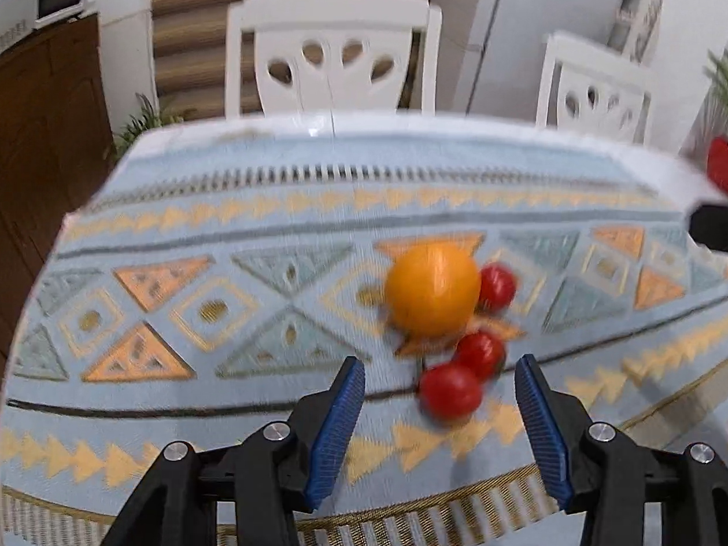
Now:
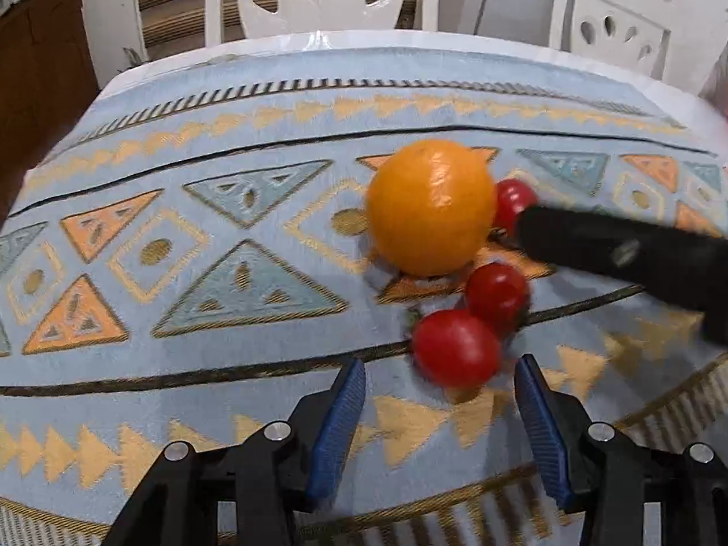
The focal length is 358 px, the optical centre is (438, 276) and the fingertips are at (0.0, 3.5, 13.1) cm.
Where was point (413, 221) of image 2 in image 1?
[418, 296]
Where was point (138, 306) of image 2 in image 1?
[201, 353]
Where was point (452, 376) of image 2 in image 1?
[448, 410]
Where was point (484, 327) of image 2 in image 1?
[472, 374]
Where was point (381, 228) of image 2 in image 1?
[394, 302]
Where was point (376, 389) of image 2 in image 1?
[392, 418]
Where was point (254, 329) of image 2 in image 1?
[301, 376]
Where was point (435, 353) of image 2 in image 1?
[435, 393]
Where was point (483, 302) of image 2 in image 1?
[471, 356]
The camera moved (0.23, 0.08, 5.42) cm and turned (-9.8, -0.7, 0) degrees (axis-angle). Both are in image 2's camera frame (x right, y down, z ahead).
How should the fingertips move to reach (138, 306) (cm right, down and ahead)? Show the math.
Match in image 1: (201, 353)
Lens distortion: too large to triangulate
Depth ≈ 11.5 cm
Right of the camera ≈ -13.1 cm
Down from the camera ≈ 1.3 cm
From the fingertips = (right, down, depth) - fingertips = (-13.1, 1.3, 11.5) - (0.0, 3.5, 13.1) = (-13.1, -2.2, -1.6) cm
Between the fingers? no
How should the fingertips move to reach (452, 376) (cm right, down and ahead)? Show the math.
Match in image 1: (448, 410)
Lens distortion: too large to triangulate
Depth ≈ 11.6 cm
Right of the camera = (x - centre x) · depth / focal length = (452 - 438) · 11.6 / 358 = 0.5 cm
Down from the camera = (y - centre y) · depth / focal length = (376 - 276) · 11.6 / 358 = 3.2 cm
From the fingertips = (right, down, depth) - fingertips = (0.5, 3.2, 11.6) - (0.0, 3.5, 13.1) = (0.5, -0.3, -1.5) cm
Between the fingers? yes
